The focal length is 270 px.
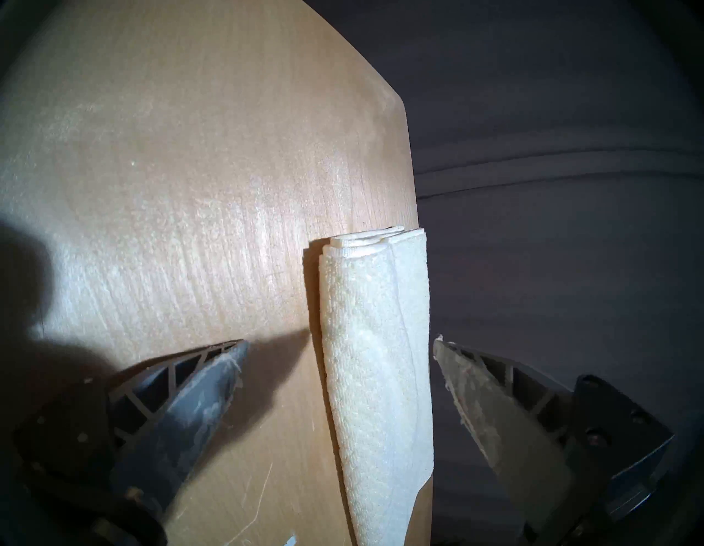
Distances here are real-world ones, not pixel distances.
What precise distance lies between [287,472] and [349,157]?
0.740ft

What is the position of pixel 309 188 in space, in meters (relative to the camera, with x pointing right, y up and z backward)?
(-0.024, 0.053, -0.170)

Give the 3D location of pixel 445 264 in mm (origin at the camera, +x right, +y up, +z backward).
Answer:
(340, 24, -910)

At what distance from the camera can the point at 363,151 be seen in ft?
0.793

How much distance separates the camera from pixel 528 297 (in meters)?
0.799

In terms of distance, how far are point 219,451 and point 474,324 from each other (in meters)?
0.938

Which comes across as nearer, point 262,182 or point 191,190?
point 191,190

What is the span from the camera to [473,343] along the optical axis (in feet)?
2.982

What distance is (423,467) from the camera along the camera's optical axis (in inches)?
11.89

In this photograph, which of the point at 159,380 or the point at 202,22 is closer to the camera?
the point at 159,380

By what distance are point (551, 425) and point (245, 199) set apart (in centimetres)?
14.4

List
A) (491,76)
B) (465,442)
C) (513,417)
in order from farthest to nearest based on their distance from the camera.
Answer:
(465,442)
(491,76)
(513,417)

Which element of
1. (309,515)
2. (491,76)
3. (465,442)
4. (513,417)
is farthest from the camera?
(465,442)

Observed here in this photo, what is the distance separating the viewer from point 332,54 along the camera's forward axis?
7.84 inches

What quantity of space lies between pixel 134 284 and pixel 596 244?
100.4cm

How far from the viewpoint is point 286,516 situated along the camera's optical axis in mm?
136

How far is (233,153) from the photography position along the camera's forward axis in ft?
0.392

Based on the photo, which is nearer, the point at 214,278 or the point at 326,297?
the point at 214,278

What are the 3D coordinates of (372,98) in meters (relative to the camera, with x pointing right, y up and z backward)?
(0.027, 0.182, -0.267)

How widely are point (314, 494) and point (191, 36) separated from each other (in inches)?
10.43

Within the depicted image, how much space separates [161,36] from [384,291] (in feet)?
0.583

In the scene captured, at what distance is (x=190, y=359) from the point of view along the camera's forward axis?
8.4 centimetres

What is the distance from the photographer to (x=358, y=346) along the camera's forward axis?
168 mm
